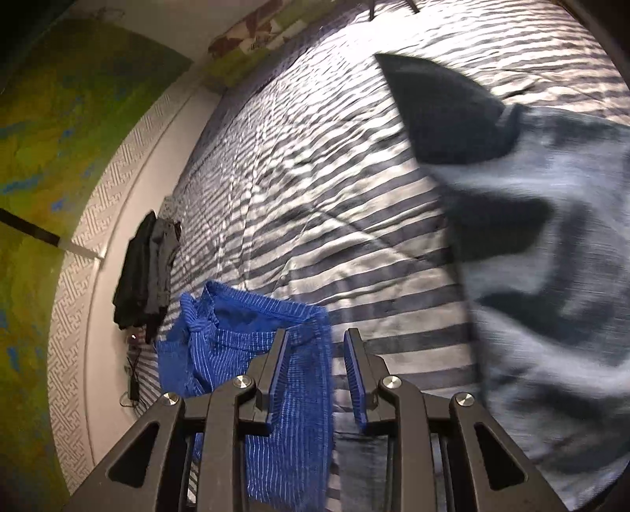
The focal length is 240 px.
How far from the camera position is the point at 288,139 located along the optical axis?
0.28 metres

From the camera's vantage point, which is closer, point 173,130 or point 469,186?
point 469,186

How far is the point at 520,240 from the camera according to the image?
0.248ft

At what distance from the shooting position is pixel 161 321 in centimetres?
46.2

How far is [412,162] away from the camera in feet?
0.49

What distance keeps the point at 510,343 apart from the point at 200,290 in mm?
366

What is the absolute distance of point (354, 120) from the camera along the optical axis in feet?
0.67

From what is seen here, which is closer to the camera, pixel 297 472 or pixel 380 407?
pixel 380 407

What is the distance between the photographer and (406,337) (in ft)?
0.41

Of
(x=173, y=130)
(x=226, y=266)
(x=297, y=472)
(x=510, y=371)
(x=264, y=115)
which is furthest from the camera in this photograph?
(x=173, y=130)

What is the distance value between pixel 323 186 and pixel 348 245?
70mm

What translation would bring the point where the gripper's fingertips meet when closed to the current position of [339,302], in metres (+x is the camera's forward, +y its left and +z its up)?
(0.033, -0.015, 0.017)

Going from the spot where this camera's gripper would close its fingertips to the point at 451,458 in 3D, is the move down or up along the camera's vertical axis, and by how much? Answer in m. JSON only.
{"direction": "down", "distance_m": 0.022}

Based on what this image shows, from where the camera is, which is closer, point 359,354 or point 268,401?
point 268,401

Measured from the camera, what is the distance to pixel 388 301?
0.454 feet

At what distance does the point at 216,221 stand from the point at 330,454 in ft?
1.18

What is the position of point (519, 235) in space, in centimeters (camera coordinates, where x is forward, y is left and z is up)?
(7.6, -8.6, 1.6)

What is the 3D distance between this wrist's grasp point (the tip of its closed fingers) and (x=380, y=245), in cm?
7.1

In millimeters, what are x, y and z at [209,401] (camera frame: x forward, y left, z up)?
(67, 35, -42)

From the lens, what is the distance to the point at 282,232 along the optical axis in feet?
0.75

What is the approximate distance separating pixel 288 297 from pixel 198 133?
4.374ft

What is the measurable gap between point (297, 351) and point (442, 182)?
5.61 inches

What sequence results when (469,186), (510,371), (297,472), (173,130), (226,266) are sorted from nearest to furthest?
(510,371) → (469,186) → (297,472) → (226,266) → (173,130)

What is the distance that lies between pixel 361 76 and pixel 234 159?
28.7 centimetres

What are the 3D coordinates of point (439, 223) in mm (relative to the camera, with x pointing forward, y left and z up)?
(128, -72, 30)

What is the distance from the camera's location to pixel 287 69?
0.43 m

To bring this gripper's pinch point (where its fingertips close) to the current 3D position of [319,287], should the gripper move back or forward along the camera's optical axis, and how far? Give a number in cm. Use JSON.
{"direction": "forward", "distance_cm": 4.9}
